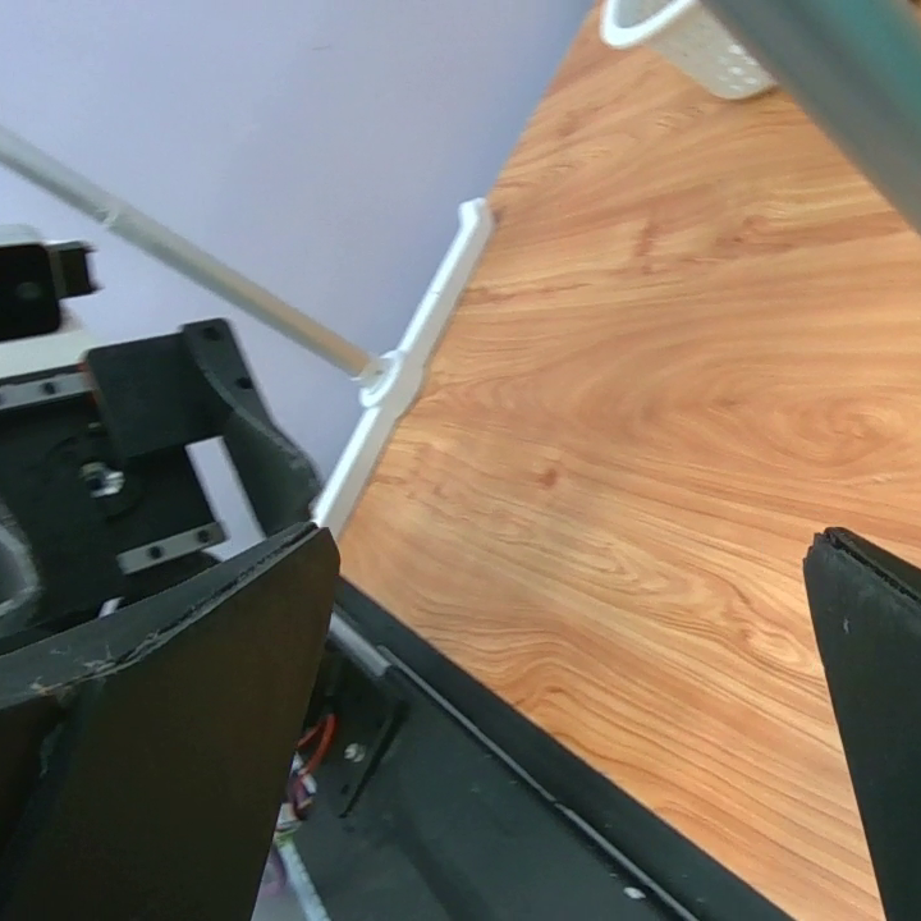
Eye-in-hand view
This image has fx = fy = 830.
> How far off is the white basket at pixel 690,49 from the hand's fingertips? A rough figure will do. Use a full sentence.
From the fingertips, the distance to the white basket at pixel 690,49 comes to 40 centimeters.
